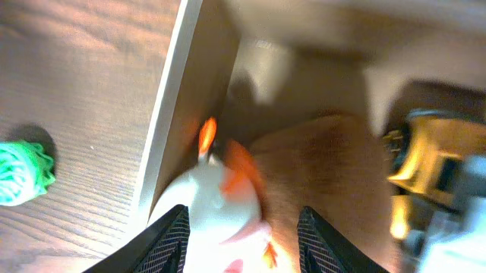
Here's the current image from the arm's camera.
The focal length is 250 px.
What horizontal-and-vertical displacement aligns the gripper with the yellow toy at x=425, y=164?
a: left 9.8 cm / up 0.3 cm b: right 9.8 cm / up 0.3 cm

b

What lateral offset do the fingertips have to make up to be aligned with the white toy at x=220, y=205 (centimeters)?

left 0.9 cm

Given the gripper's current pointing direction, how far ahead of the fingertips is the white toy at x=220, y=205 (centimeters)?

1.4 cm

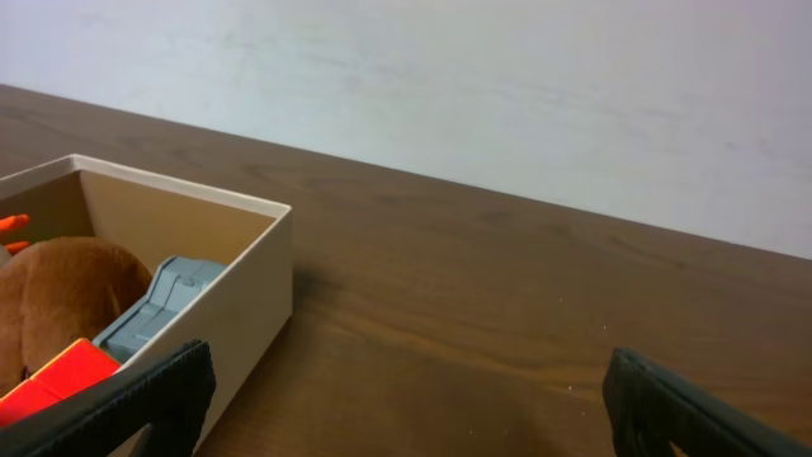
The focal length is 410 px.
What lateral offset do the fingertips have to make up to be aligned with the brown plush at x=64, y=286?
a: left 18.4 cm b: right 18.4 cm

a

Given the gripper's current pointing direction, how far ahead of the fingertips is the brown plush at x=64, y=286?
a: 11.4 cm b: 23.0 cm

a

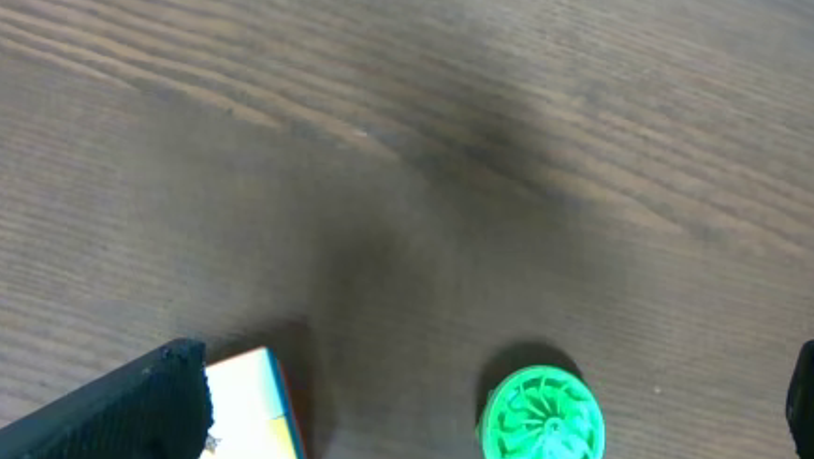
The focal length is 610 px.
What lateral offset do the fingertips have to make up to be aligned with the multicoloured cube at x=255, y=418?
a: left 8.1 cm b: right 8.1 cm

a

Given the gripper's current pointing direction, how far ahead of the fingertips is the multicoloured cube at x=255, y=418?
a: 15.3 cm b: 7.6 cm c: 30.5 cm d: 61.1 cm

b

